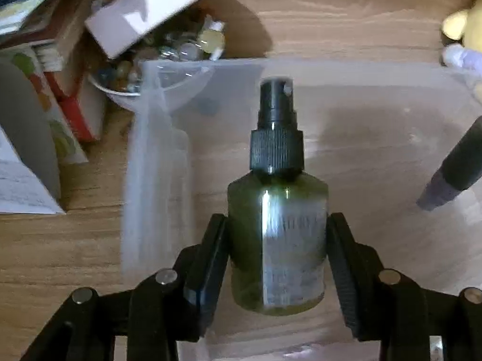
* **width of the dark green spray bottle at pixel x=277, y=221 (millimeters):** 38
* **depth reading for the black cylindrical bottle at pixel x=464, y=162 (millimeters):** 145
* **the dark green spray bottle at pixel x=277, y=221 depth (from camera) (millimeters):** 98
